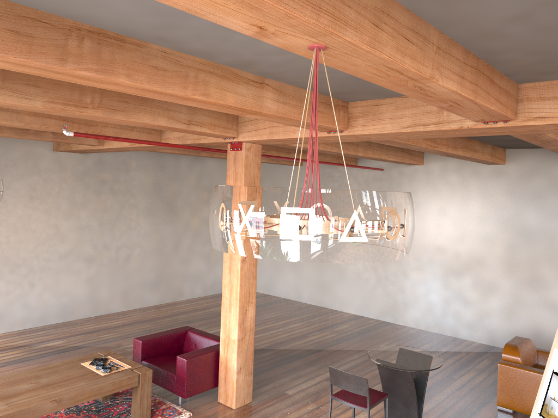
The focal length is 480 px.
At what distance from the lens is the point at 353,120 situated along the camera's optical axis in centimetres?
447

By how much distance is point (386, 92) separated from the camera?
4.03 metres

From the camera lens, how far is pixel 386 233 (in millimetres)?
1602

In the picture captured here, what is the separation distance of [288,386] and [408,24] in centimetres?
526

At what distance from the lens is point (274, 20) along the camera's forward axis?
5.44ft

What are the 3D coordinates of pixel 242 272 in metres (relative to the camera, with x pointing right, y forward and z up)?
(-0.43, 5.58, -1.00)

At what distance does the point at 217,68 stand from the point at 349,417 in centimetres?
423

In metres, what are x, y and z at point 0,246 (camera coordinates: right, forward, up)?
(-4.58, 7.93, -0.98)

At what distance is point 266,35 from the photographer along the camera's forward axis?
1821mm

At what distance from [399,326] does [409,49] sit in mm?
8030

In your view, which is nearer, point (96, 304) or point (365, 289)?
point (96, 304)

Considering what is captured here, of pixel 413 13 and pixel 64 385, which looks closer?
pixel 413 13

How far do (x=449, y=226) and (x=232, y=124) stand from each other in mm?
5222

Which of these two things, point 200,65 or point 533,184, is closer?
point 200,65

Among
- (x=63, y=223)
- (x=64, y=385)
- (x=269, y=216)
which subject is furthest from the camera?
(x=63, y=223)

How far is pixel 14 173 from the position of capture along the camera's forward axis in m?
8.07

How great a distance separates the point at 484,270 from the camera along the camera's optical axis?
27.7 feet

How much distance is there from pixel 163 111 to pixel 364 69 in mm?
2880

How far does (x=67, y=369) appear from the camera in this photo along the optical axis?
5.12 meters

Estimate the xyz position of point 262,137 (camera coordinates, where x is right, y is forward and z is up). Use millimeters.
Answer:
(-180, 5228, 529)

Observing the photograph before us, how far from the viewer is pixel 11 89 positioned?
3.67 m

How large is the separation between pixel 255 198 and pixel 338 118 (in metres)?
2.94

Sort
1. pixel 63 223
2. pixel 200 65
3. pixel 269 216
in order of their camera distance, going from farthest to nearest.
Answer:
pixel 63 223 → pixel 200 65 → pixel 269 216
